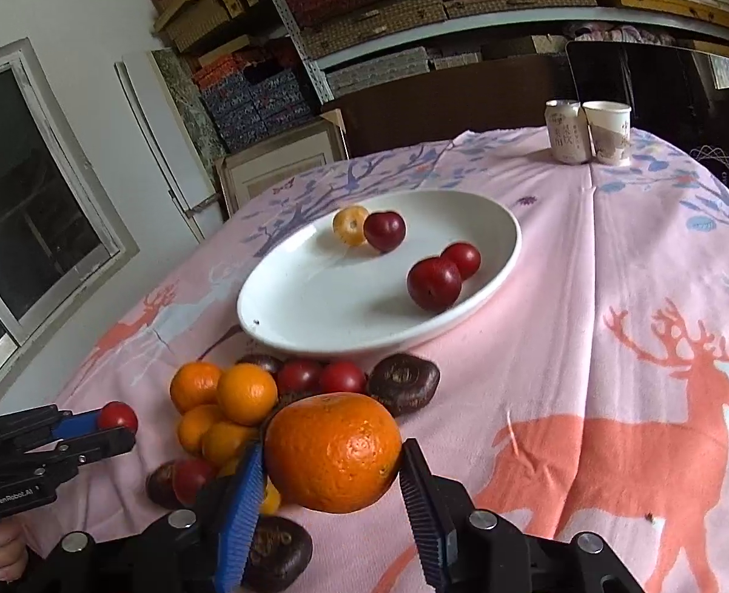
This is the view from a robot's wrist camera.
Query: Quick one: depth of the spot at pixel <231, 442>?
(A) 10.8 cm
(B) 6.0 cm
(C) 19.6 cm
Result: (C) 19.6 cm
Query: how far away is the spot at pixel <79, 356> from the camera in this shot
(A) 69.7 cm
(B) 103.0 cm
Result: (B) 103.0 cm
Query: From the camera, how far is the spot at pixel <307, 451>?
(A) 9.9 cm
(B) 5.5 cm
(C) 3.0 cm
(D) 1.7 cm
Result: (A) 9.9 cm
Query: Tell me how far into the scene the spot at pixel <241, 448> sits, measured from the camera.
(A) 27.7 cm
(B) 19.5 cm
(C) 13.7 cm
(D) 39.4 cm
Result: (B) 19.5 cm
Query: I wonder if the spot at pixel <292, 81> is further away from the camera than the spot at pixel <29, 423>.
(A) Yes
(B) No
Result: (A) Yes
